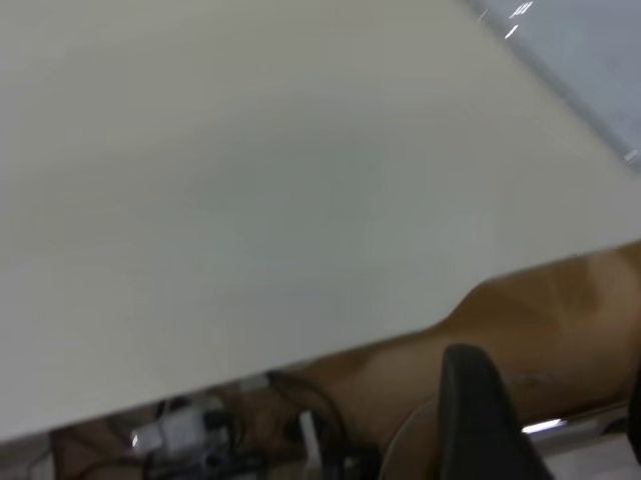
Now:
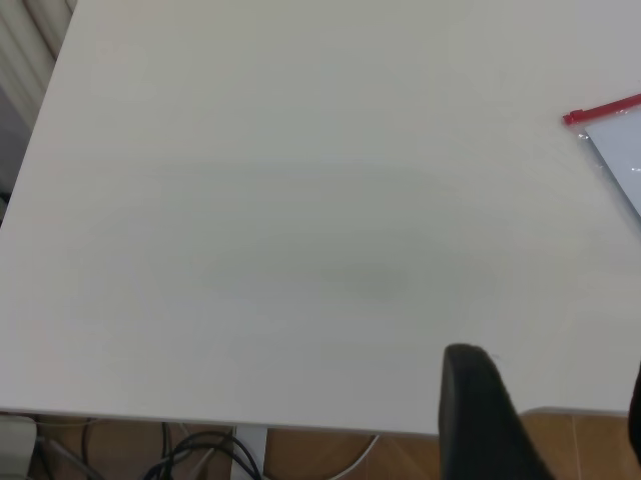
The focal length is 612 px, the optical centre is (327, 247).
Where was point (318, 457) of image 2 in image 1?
hidden
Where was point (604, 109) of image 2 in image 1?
out of view
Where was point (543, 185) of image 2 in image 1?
[433, 49]
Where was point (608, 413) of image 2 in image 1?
[544, 263]
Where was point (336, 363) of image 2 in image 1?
[284, 302]
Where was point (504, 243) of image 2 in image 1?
[410, 126]
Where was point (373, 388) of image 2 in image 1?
[325, 313]
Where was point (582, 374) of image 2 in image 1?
[513, 234]
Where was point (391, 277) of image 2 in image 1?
[310, 198]
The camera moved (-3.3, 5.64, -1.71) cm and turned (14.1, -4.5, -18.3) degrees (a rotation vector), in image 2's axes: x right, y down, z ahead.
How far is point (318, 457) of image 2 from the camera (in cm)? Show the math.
Match in image 1: hidden, so can't triangulate
Estimated depth: about 123.7 cm
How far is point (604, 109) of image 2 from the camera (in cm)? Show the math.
Match in image 1: out of view, so can't triangulate
Estimated depth: about 55.5 cm
